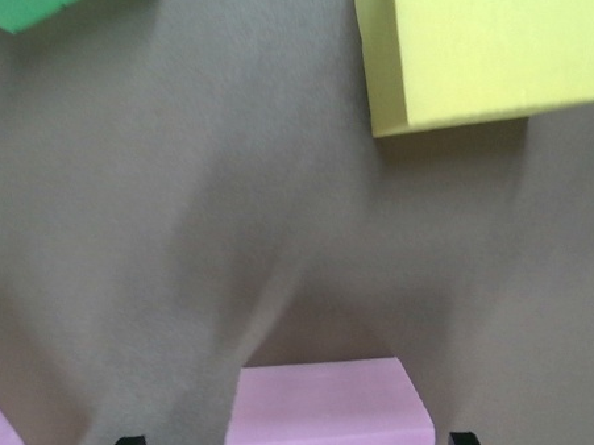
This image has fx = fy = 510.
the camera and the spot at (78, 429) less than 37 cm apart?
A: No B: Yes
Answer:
B
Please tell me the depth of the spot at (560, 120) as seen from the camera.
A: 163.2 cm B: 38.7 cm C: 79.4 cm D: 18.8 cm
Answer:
D
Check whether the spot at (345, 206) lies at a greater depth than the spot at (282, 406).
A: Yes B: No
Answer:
A
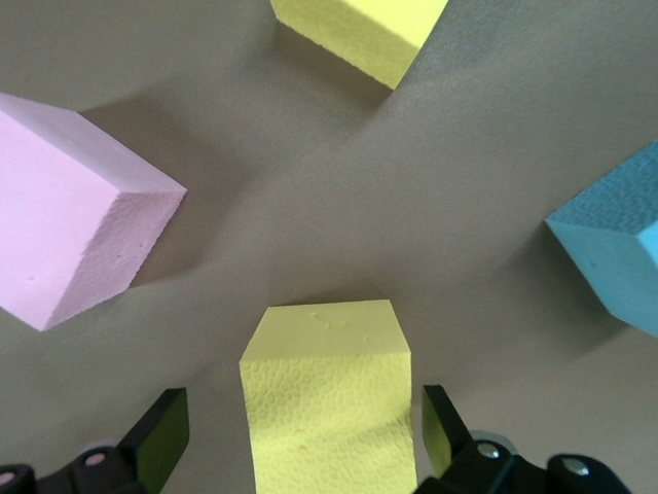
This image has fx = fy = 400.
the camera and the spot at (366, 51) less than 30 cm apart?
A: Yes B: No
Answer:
A
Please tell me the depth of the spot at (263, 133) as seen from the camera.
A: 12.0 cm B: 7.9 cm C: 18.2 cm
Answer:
C
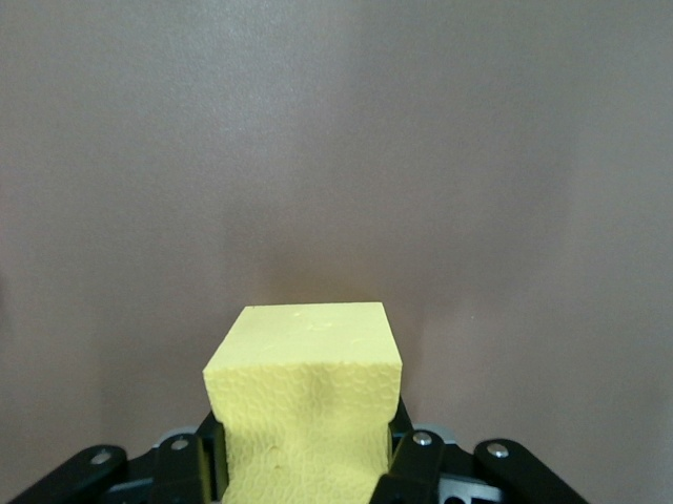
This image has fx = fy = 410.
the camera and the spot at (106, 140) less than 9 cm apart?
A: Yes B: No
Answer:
B
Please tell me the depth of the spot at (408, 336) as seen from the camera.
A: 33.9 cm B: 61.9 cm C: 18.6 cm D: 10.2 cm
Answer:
C
